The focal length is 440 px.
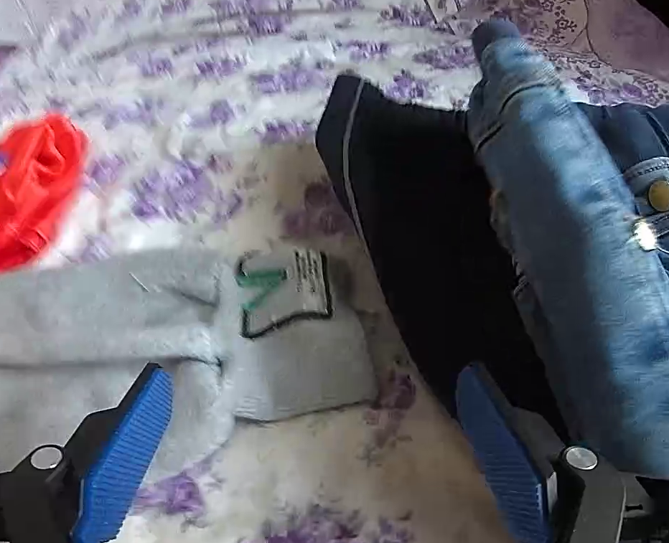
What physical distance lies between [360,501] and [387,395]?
0.045 metres

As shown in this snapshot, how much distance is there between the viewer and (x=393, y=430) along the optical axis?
6.49 inches

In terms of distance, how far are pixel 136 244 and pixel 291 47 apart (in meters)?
0.269

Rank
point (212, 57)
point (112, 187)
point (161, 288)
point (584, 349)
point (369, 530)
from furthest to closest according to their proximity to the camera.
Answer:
point (212, 57)
point (112, 187)
point (161, 288)
point (369, 530)
point (584, 349)

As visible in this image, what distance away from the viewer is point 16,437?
16.1 centimetres

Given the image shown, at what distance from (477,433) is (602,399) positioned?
3.3 cm

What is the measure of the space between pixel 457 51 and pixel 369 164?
0.848 feet

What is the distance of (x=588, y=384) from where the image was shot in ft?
0.315

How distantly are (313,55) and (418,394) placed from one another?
34.3 cm

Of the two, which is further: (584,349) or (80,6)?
(80,6)

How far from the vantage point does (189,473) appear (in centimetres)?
16.4

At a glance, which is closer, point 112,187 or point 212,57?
point 112,187

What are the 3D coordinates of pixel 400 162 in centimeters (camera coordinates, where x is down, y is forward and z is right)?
(-5.4, 21.4, 3.3)

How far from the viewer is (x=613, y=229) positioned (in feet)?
0.326

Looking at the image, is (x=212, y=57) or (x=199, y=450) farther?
(x=212, y=57)

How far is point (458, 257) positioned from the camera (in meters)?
0.186

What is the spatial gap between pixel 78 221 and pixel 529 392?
30.4 centimetres

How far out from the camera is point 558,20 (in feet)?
1.277

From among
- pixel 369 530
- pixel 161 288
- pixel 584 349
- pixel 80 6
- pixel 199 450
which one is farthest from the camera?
pixel 80 6

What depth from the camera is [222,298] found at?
204 mm

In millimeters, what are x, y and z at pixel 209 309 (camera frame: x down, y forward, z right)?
(18, 202, -59)

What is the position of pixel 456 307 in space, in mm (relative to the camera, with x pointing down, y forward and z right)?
(15, 175, 50)

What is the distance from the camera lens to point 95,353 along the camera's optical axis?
18.1cm
